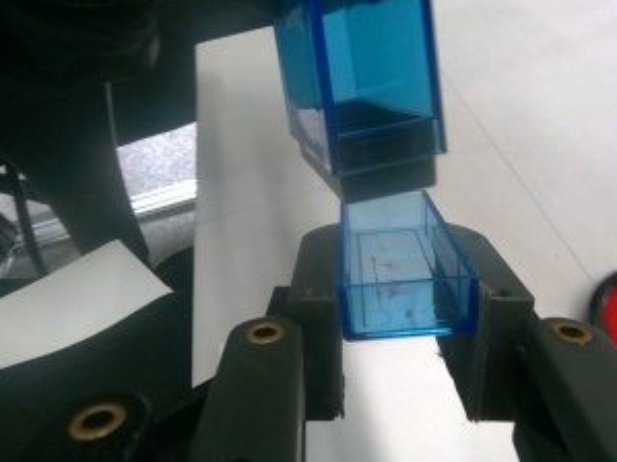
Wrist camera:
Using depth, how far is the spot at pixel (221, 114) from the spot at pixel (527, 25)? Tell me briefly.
I get 0.263 m.
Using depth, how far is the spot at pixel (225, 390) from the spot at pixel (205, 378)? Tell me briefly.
I get 0.172 m.
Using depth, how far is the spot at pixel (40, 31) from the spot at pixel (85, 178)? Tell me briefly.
I get 0.139 m.
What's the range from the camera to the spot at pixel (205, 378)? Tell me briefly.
Looks like 0.219 m.
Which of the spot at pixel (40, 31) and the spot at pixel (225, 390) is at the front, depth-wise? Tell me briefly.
Looks like the spot at pixel (225, 390).
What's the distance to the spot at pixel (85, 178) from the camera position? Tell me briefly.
It's roughly 0.408 m from the lens.
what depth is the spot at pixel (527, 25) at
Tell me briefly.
Depth: 0.360 m.
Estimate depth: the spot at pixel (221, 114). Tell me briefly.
I'd estimate 0.367 m.
